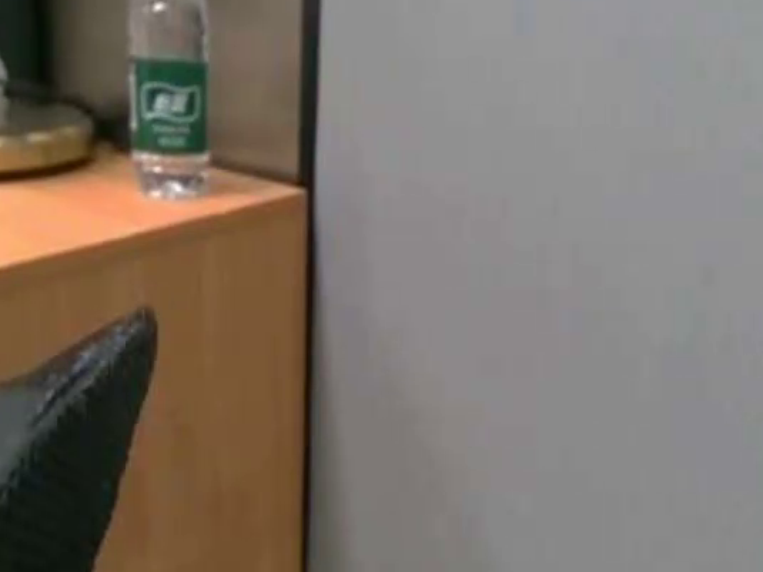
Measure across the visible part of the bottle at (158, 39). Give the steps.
Real size: about 6.0 cm
Edges: (129, 40), (207, 39)
Size in the image = sqrt((207 - 129)^2 + (40 - 39)^2) = 78 px
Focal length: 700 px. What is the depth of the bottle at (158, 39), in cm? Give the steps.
Distance = focal length * real size / size in the image = 700 * 6.0 / 78 = 53.8 cm
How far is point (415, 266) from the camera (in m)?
0.578
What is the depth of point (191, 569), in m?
0.583
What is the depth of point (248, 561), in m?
0.640
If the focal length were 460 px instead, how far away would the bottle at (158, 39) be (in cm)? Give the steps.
Distance = focal length * real size / size in the image = 460 * 6.0 / 78 = 35.4 cm
